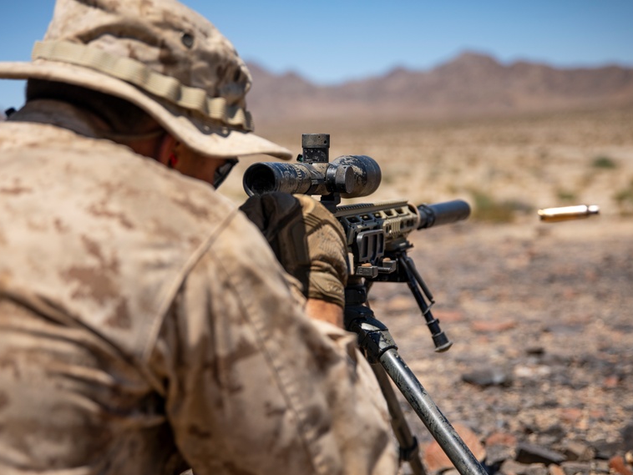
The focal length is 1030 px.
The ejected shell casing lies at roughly 1.3 m from the camera.
